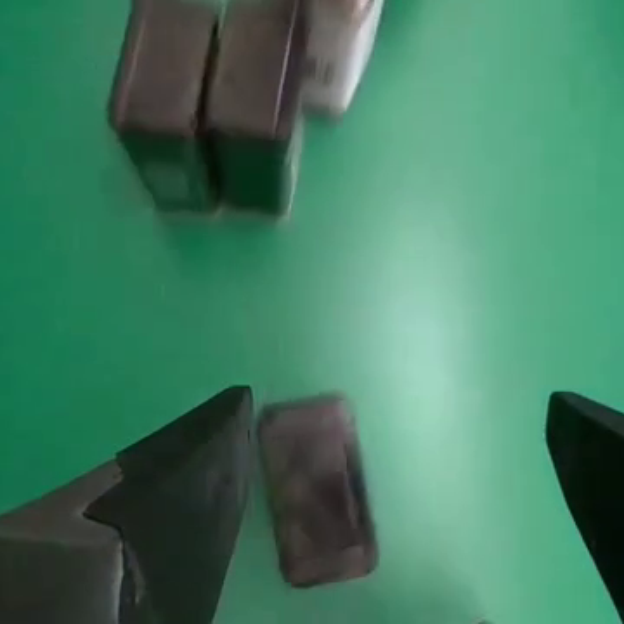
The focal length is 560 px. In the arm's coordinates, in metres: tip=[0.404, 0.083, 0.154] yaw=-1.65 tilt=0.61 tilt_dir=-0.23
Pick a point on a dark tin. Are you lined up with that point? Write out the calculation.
Dark tin: at (314, 489)
Going straight down, the gripper lands at: (365, 428)
Offset right in the image ~ -0.016 m
Offset up in the image ~ -0.018 m
Image right, in the arm's axes = (cos(yaw), sin(yaw)) = (cos(-1.65), sin(-1.65)) = (-0.079, -0.997)
Image up, in the arm's axes = (-sin(yaw), cos(yaw)) = (0.997, -0.079)
Move = offset right * image right + offset up * image up = -0.016 * (-0.079, -0.997) + (-0.018) * (0.997, -0.079) = (-0.017, 0.017) m
New position = tip + move = (0.404, 0.083) + (-0.017, 0.017) = (0.387, 0.100) m
Distance to move = sqrt((-0.017)**2 + 0.017**2) = 0.024 m
Lined up (within 0.02 m)? 0.024 >= 0.02, so no
